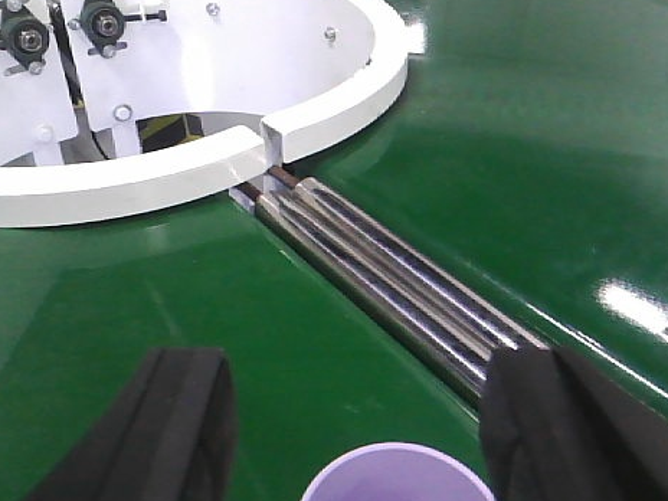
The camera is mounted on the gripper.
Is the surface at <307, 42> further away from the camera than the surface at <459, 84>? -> Yes
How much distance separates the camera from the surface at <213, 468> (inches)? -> 4.2
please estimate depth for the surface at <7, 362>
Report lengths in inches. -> 18.3
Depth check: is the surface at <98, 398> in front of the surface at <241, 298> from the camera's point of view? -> Yes
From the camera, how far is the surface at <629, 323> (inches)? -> 19.3
